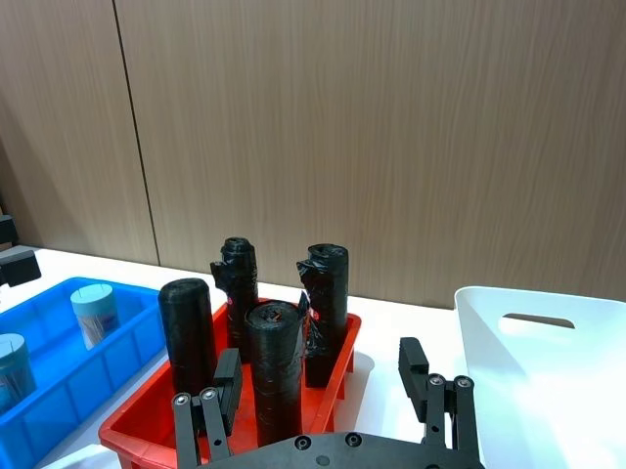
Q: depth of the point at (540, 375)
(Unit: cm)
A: The point at (540, 375) has a depth from the camera of 44.8 centimeters.
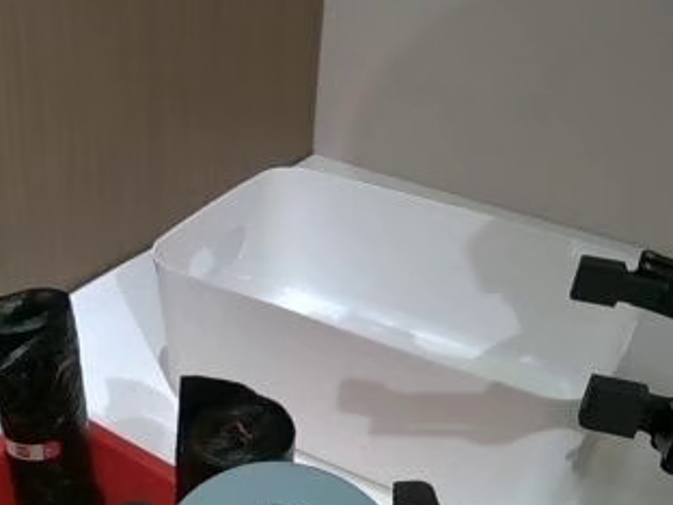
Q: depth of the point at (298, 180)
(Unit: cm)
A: The point at (298, 180) has a depth from the camera of 69.6 centimeters.
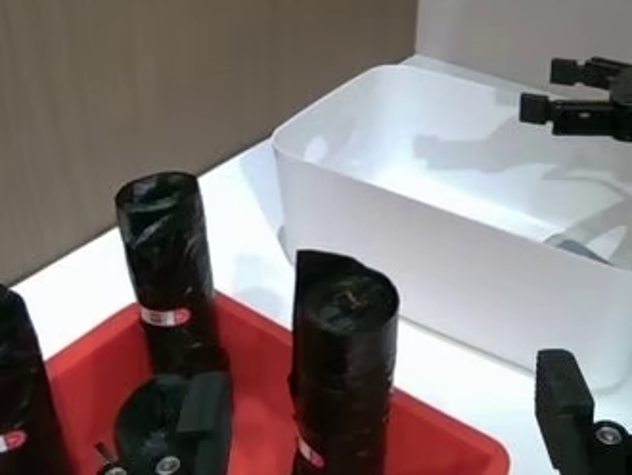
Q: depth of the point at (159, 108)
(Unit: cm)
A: The point at (159, 108) has a depth from the camera of 66.2 centimeters.
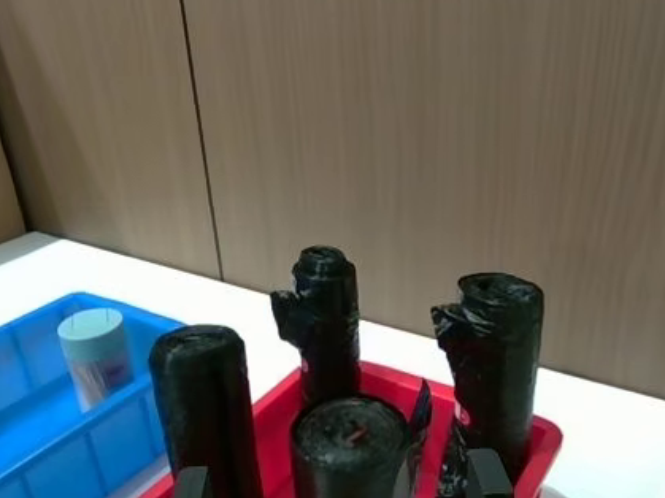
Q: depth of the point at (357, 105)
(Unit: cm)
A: The point at (357, 105) has a depth from the camera of 55.7 centimeters.
